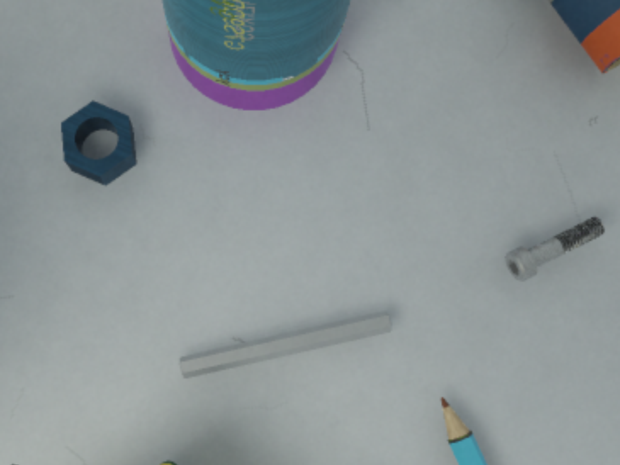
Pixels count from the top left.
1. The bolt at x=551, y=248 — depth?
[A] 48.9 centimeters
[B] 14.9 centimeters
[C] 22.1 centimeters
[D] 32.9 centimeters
C
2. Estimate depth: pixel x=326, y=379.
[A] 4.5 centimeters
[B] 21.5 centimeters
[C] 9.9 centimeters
B
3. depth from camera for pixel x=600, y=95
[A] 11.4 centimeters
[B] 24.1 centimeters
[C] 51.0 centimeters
B
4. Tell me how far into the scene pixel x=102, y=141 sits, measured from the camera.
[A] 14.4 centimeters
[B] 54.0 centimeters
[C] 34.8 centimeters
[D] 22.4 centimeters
D
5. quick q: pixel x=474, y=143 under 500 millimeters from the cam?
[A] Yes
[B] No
A
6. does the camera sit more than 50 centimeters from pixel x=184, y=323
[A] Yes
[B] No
B
